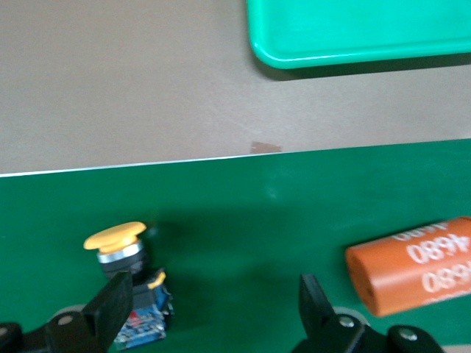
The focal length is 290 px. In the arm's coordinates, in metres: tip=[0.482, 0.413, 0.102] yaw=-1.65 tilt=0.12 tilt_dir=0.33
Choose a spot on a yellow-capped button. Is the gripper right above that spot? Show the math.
Yellow-capped button: at (112, 239)
Where the gripper would land: (224, 259)
Offset right in the image ~ -0.072 m
Offset up in the image ~ 0.020 m
Image right, in the arm's axes = (cos(yaw), sin(yaw)) = (cos(-1.65), sin(-1.65)) = (-0.079, -0.997)
Image up, in the arm's axes = (-sin(yaw), cos(yaw)) = (0.997, -0.079)
Move = offset right * image right + offset up * image up = -0.072 * (-0.079, -0.997) + 0.020 * (0.997, -0.079) = (0.026, 0.070) m
Goal = tip + move = (0.482, 0.413) + (0.026, 0.070) = (0.508, 0.483) m
Length of the move = sqrt(0.026**2 + 0.070**2) = 0.075 m
Lined up (within 0.02 m)? 0.075 >= 0.02, so no
